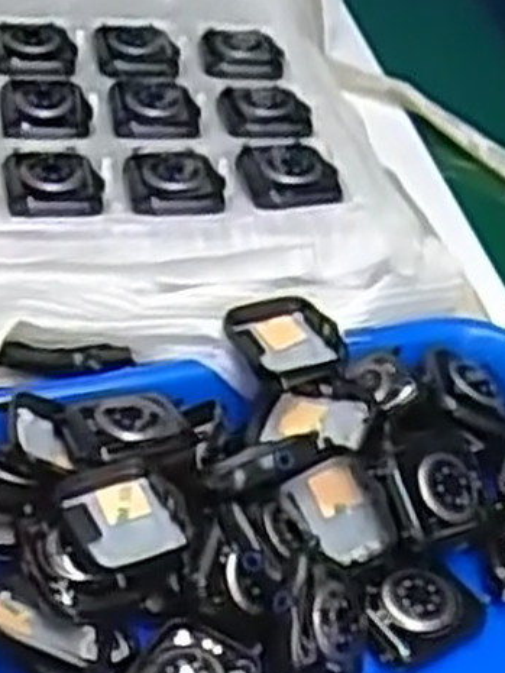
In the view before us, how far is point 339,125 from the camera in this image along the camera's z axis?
514mm

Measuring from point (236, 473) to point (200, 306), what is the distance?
0.103 meters

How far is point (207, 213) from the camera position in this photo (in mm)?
464

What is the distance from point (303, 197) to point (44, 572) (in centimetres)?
19.4

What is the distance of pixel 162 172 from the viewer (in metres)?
0.474

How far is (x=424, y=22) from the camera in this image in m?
0.997

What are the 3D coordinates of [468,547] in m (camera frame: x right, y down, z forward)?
(0.074, 0.073, 0.401)

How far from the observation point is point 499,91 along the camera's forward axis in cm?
106.4

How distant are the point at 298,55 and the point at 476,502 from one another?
0.302 meters

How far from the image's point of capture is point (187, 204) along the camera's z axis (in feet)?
1.528

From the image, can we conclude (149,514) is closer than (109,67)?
Yes

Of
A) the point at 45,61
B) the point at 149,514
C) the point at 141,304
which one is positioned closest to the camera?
the point at 149,514

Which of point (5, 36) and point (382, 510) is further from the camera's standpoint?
point (5, 36)

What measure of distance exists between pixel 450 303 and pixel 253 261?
3.44 inches

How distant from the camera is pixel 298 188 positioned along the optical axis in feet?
1.563

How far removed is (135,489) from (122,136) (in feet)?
0.590

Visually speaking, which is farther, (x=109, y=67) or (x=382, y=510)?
(x=109, y=67)

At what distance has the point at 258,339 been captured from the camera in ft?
1.477

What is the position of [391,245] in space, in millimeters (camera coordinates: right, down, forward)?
(53, -34, 463)

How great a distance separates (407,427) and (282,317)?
0.214 feet

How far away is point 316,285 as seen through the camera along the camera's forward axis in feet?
1.523

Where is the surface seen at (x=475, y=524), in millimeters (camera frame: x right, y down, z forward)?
(77, 65, 403)

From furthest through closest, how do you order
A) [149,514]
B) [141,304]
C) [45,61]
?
[45,61], [141,304], [149,514]
